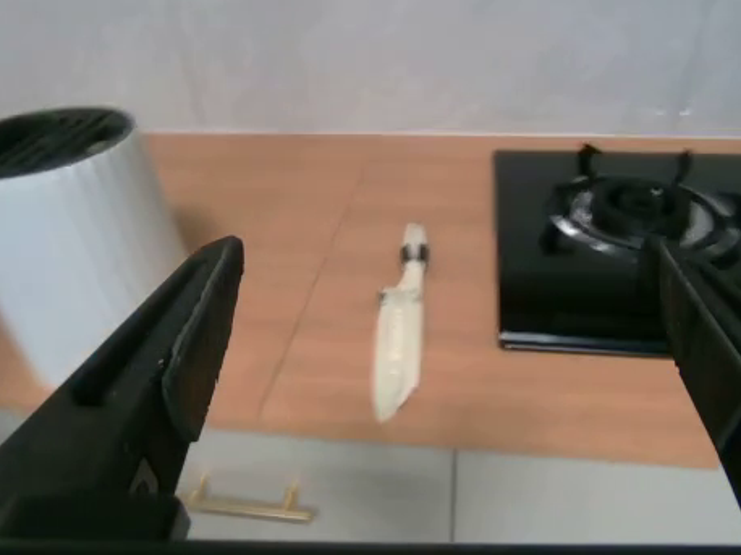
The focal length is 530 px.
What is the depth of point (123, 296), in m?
0.433
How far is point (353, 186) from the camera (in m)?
0.725
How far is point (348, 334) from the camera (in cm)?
49.7
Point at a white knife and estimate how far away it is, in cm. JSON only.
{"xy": [398, 329], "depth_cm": 48.4}
